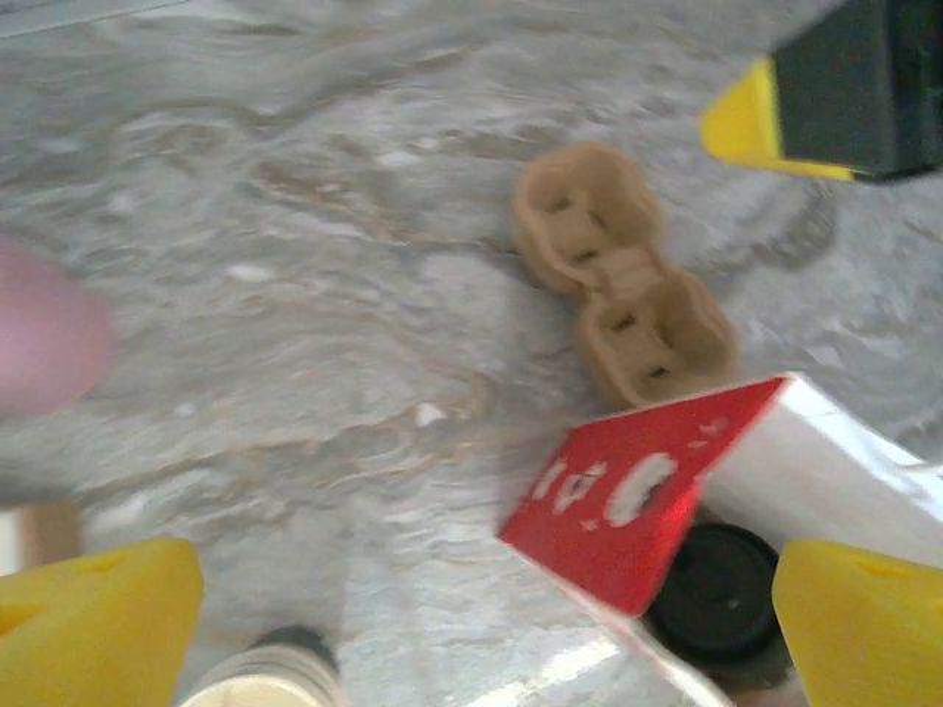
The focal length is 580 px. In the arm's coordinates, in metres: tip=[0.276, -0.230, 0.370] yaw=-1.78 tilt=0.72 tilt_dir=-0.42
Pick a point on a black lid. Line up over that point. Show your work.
Black lid: at (715, 589)
Going straight down, the gripper lands at: (403, 522)
Offset right in the picture ≈ 0.182 m
Offset up in the picture ≈ -0.039 m
Picture right, in the arm's axes = (cos(yaw), sin(yaw)) = (cos(-1.78), sin(-1.78)) = (-0.208, -0.978)
Picture up, in the arm's axes = (-sin(yaw), cos(yaw)) = (0.978, -0.208)
Move = offset right × picture right + offset up × picture up = 0.182 × (-0.208, -0.978) + (-0.039) × (0.978, -0.208) = (-0.076, -0.170) m
Target = tip + move = (0.276, -0.230) + (-0.076, -0.170) = (0.200, -0.400) m
Distance to move = √((-0.076)² + (-0.170)²) = 0.186 m
Lined up to begin with (within 0.02 m)? 0.186 ≥ 0.02, so no
